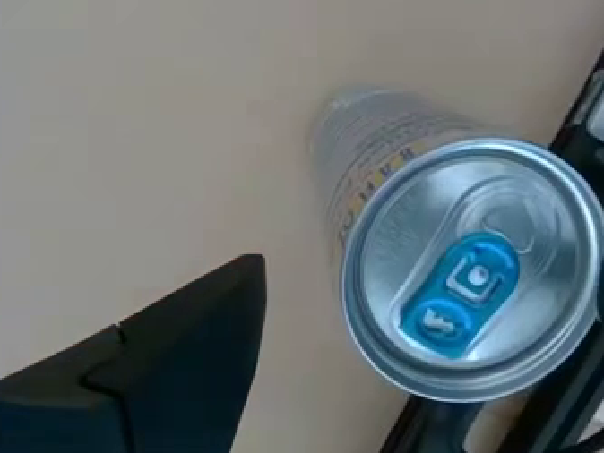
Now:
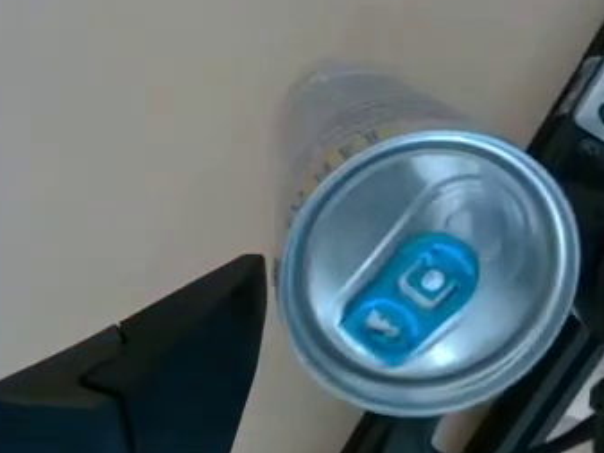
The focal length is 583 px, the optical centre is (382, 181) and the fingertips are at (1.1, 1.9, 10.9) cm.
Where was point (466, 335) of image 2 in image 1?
[511, 326]
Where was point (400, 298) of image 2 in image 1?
[451, 295]
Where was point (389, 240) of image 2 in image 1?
[436, 243]
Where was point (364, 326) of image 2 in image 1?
[421, 325]
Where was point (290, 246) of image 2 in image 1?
[348, 258]
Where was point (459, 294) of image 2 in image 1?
[503, 287]
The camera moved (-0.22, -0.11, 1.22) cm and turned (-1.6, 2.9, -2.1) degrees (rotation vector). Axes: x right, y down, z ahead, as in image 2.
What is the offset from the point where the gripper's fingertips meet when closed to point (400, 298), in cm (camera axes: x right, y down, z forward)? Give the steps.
Same point in image 1: (451, 295)
Lens distortion: small
With the camera's turn undone = (451, 295) rotated by (1.6, -2.9, 2.1) degrees = (417, 280)
Shift in y = 280 − 298 = -18 px
Pixels from centre = 280 − 181 = 99 px
Depth = (focal length × move down − pixels from centre × move ahead) ÷ shift = (583 × (-0.11) − 99 × 1.22) ÷ (-18) = (-64.13 − 120.78) ÷ (-18) = -184.91 ÷ (-18) = 10.3 cm
Right of the camera = (x − centre x) × depth ÷ focal length = (400 − 382) × 10.3 ÷ 583 = 0.3 cm
Down from the camera = (y − centre y) × depth ÷ focal length = (298 − 181) × 10.3 ÷ 583 = 2.1 cm
Offset = (right, down, depth) − fingertips = (0.3, 2.1, 10.3) − (1.1, 1.9, 10.9) = (-0.8, 0.2, -0.6) cm
Between the fingers? yes
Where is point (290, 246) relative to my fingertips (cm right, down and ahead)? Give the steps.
Same point in image 1: (348, 258)
Lens distortion: too large to triangulate
Depth by eye ≈ 10.0 cm
Right of the camera = (x − centre x) × depth ÷ focal length = (290 − 382) × 10.0 ÷ 583 = -1.6 cm
Down from the camera = (y − centre y) × depth ÷ focal length = (246 − 181) × 10.0 ÷ 583 = 1.1 cm
Offset = (right, down, depth) − fingertips = (-1.6, 1.1, 10.0) − (1.1, 1.9, 10.9) = (-2.7, -0.8, -0.9) cm
Between the fingers? maybe
